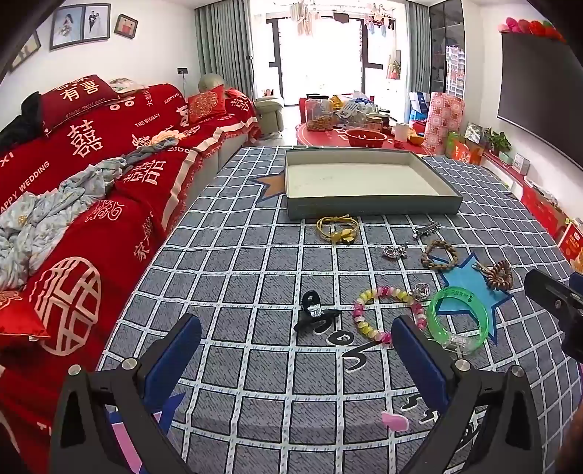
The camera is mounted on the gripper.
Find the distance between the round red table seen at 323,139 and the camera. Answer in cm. 104.3 cm
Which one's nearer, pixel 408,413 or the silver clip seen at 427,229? Pixel 408,413
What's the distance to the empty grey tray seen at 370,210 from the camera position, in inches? 12.1 in
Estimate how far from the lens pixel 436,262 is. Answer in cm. 23.5 cm
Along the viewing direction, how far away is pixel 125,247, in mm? 641 mm
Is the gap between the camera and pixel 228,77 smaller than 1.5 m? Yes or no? No
